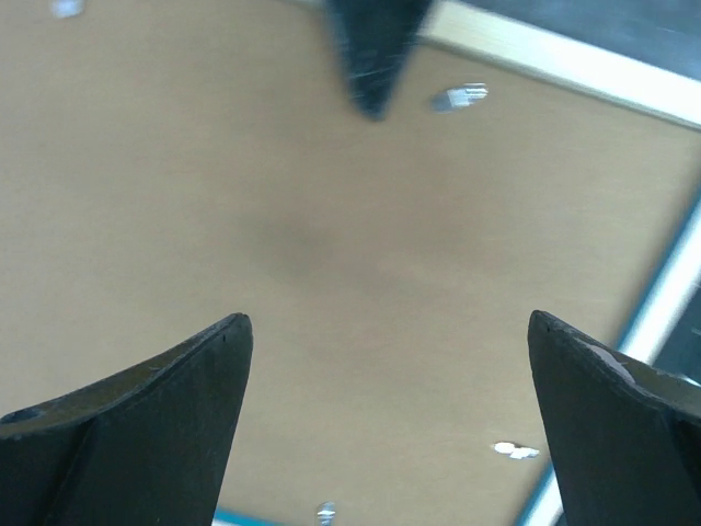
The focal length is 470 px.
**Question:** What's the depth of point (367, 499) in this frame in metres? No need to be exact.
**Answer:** 0.30

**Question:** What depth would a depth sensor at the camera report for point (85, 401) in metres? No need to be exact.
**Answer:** 0.09

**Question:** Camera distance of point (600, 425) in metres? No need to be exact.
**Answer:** 0.09

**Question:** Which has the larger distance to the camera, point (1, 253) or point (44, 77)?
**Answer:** point (1, 253)

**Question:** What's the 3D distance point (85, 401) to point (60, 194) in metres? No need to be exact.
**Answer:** 0.22

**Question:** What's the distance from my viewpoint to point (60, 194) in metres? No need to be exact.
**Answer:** 0.27

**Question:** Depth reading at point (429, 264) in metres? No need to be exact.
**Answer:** 0.23

